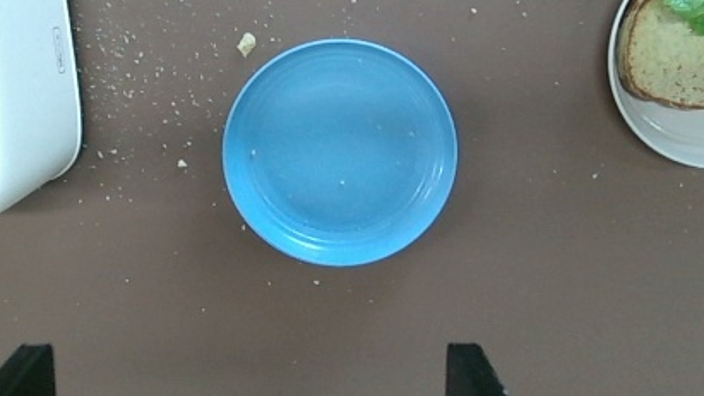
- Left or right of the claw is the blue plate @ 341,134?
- Right
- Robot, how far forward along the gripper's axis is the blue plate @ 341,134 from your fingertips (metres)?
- ~0.415 m
